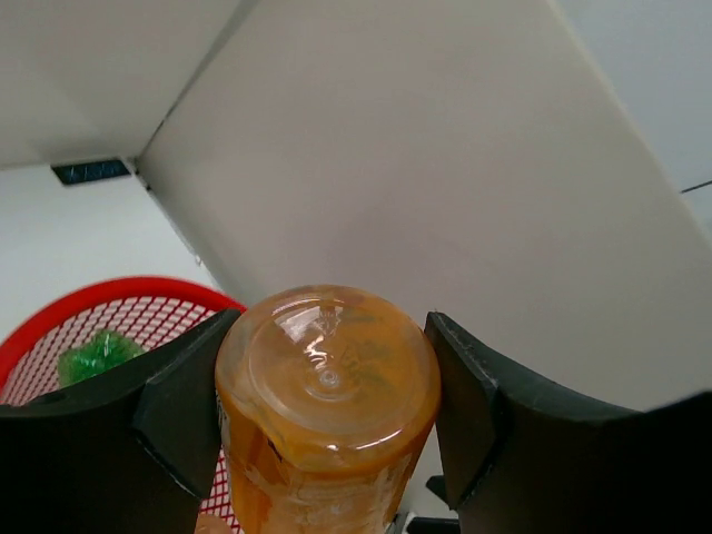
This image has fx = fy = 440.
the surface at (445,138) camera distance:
51.2 cm.
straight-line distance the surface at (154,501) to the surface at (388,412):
5.1 cm.
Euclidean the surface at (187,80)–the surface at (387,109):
29.9 cm.
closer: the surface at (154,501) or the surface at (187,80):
The surface at (154,501).
